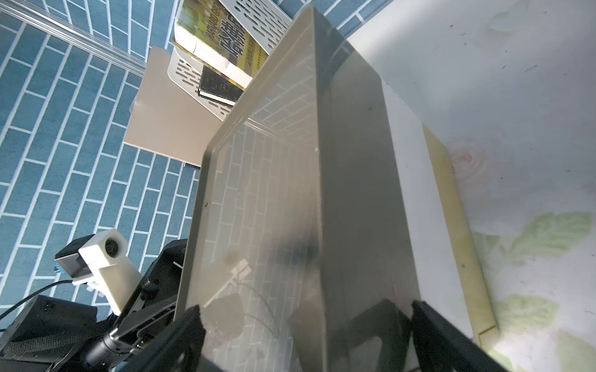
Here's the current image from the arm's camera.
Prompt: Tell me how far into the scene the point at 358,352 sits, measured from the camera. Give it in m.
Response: Estimated at 0.068 m.

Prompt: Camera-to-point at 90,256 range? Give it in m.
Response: I'd estimate 0.216 m.

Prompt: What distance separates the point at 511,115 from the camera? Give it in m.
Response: Roughly 0.216 m.

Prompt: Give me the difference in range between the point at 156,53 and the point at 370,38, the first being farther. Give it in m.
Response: 0.115 m farther.

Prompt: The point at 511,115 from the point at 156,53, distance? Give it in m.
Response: Best guess: 0.678 m.

